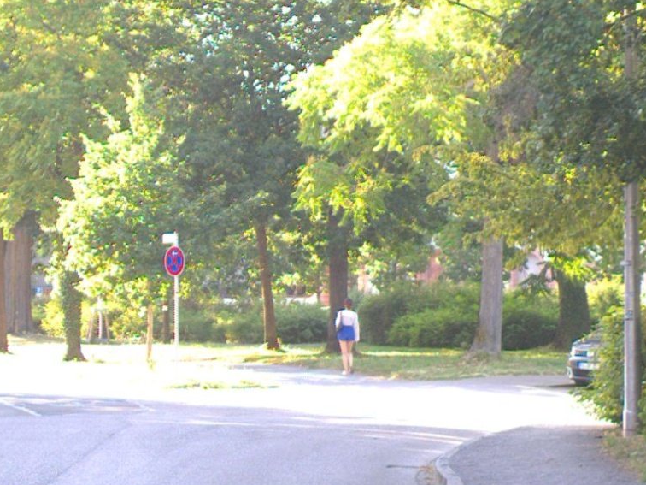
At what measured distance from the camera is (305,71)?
76091mm

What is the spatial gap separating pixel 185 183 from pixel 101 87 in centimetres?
1150

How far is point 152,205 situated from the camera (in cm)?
6479

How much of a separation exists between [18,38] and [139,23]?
12.9 ft

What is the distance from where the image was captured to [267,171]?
245 feet

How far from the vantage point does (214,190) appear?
7584 centimetres

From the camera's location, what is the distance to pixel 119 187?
65915 millimetres

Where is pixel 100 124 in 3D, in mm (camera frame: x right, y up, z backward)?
(-5806, 3055, -76470)

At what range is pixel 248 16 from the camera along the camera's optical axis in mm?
76696

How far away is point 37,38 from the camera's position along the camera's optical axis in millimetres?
78476

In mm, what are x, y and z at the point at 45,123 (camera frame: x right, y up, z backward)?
(-7230, 3066, -76269)

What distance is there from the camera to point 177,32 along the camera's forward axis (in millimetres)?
76954

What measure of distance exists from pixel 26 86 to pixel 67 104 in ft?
3.70

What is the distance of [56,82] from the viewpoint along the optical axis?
2939 inches

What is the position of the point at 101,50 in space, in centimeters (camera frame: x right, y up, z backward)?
(-576, 493, -7611)
